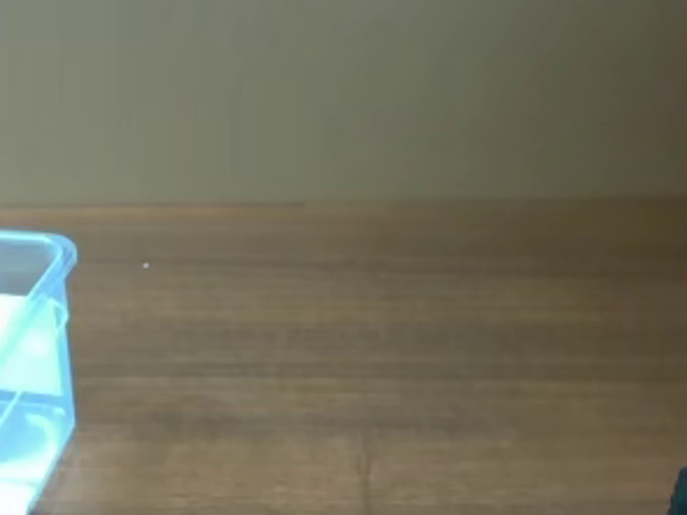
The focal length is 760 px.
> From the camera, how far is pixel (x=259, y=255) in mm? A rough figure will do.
Somewhere near 547 mm.
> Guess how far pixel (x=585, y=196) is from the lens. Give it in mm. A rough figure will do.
It's roughly 662 mm from the lens.
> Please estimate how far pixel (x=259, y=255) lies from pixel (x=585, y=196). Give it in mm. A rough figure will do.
Looks like 297 mm.
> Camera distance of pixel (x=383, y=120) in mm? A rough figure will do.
The depth is 612 mm.
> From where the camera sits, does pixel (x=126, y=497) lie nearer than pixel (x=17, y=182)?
yes
